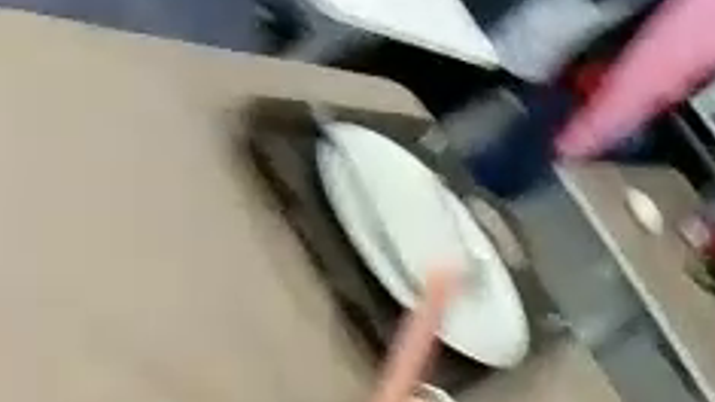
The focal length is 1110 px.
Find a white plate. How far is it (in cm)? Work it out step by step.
Pixel: (390, 202)
Opposite edges: (323, 136), (525, 356)
Size in the image = √((525 - 323)² + (356 - 136)²) = 299 px
Physical size ≈ 26.7 cm
Depth = focal length × physical size / size in the image = 1110 × 26.7 / 299 = 99.1 cm
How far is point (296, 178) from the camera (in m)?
0.883
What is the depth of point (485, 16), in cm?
211.3
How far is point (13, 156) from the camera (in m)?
0.613
